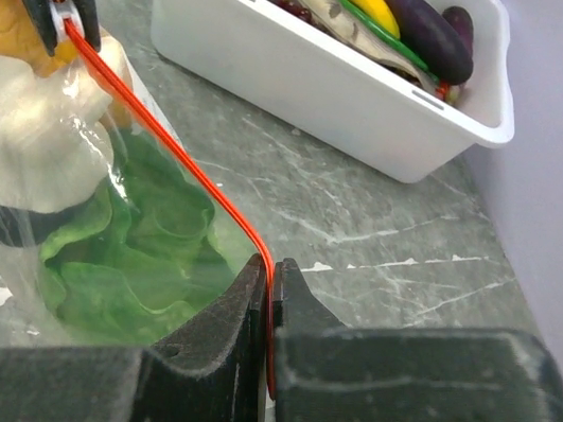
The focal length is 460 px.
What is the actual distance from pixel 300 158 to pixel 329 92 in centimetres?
9.2

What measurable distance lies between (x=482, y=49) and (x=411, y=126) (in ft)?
0.69

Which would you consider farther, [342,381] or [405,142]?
[405,142]

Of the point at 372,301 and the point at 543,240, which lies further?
the point at 543,240

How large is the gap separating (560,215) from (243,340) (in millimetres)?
580

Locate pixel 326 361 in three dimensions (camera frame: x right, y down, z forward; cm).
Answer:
(0.3, 1.1, 3.3)

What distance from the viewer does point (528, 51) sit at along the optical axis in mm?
592

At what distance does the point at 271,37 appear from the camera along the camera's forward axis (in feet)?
1.47

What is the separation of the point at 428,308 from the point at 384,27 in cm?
35.1

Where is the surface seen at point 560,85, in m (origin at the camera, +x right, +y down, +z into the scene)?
(0.343, -0.154, 0.553)

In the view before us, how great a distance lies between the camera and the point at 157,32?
1.663 feet

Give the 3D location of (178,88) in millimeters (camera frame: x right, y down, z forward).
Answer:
(-117, -139, 525)

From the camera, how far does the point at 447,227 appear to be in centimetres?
58.6

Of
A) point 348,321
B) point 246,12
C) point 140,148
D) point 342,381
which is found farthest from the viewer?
point 348,321

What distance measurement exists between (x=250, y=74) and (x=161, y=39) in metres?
0.11

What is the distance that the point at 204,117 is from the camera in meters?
0.52

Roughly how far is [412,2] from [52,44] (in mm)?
508

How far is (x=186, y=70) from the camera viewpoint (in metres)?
0.54

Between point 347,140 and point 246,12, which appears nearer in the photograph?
point 246,12

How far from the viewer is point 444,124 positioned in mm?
464

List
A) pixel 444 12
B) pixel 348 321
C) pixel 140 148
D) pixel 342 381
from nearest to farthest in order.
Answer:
pixel 342 381
pixel 140 148
pixel 348 321
pixel 444 12

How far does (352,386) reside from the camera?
0.105ft

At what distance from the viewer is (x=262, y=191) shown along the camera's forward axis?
1.642 feet
